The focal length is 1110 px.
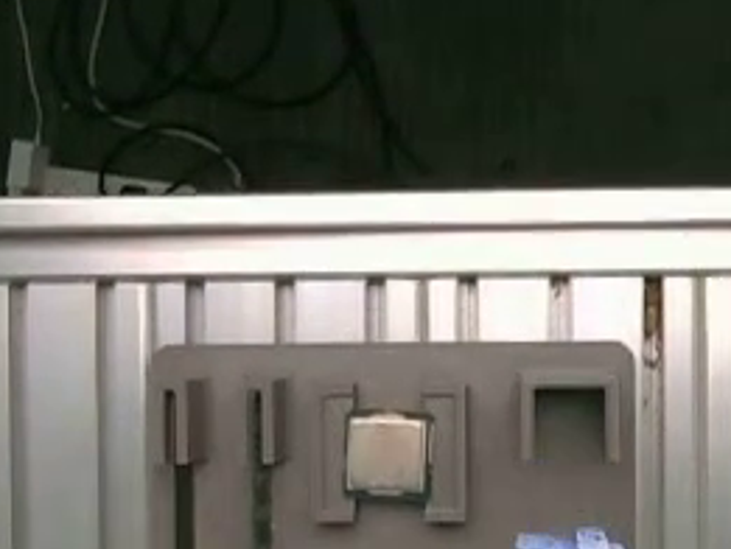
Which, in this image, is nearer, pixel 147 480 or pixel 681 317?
pixel 681 317

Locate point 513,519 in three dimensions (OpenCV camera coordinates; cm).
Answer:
(6.3, 10.4, 45.8)

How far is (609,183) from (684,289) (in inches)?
33.81

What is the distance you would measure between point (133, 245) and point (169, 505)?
4.58 inches

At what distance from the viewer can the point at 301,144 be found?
54.01 inches

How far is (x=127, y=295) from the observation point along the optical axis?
50.5 centimetres

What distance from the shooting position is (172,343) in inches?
19.68

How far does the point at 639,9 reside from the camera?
51.74 inches

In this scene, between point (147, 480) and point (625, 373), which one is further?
point (147, 480)

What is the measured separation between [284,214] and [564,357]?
0.14m

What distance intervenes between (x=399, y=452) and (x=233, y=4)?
1.04 meters

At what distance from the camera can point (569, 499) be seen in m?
0.46

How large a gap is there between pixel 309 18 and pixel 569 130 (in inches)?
13.44

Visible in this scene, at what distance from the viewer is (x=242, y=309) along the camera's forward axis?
495 mm

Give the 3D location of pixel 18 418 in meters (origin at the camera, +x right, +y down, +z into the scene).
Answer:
(-0.152, 0.065, 0.509)

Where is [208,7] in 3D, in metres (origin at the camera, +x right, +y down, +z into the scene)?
(-0.184, -0.319, 1.410)

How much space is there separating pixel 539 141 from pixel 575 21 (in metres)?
0.15

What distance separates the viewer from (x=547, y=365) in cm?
46.4

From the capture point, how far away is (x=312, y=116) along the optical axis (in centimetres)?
137.3

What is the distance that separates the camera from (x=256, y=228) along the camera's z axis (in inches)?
19.60
